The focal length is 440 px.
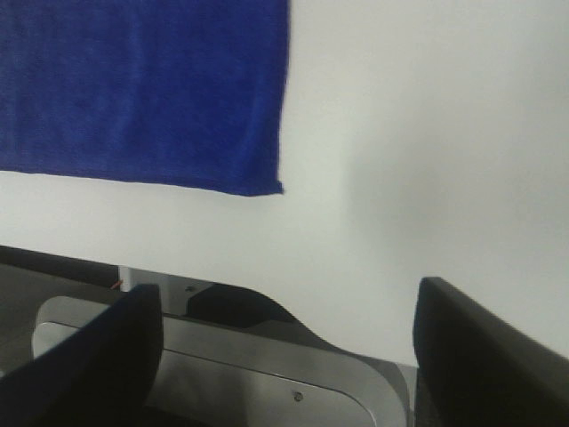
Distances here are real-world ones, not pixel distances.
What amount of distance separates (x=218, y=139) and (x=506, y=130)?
12.7 centimetres

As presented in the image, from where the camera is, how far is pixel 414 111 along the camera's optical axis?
0.615 feet

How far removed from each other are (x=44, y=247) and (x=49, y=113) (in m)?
0.083

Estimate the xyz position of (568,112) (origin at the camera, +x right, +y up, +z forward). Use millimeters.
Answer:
(106, 32, 168)

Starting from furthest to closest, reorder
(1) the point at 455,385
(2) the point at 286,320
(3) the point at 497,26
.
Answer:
(2) the point at 286,320
(3) the point at 497,26
(1) the point at 455,385

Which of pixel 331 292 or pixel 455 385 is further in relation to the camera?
pixel 331 292

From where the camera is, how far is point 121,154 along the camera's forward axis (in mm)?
237

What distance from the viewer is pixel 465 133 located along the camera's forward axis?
181mm

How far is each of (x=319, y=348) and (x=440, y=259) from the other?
7.9 centimetres

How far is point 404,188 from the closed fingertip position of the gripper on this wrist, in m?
0.097

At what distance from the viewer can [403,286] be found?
203 millimetres

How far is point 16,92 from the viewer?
25.6 cm

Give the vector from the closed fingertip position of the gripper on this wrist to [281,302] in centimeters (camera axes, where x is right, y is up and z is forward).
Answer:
(-0.2, -2.3, 11.1)

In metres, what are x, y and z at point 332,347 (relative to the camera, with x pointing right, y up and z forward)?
(0.024, -0.075, 0.225)

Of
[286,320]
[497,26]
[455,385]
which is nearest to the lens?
[455,385]

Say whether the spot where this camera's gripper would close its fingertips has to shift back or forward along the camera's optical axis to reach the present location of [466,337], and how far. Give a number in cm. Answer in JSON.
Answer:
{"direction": "back", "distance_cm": 2.9}

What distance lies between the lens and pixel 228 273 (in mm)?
239

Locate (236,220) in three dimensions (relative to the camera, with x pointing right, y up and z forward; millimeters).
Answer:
(-25, -11, 231)

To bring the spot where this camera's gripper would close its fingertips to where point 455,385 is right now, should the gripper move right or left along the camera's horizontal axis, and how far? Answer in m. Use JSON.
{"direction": "right", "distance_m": 0.037}

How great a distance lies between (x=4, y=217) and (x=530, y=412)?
29.9cm

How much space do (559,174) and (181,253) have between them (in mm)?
181

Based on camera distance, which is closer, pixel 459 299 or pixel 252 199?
pixel 459 299

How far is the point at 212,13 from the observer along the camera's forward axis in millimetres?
204

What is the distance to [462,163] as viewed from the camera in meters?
0.183

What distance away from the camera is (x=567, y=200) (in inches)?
6.81

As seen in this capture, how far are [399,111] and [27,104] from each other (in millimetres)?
206

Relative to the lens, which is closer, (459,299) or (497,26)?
(459,299)
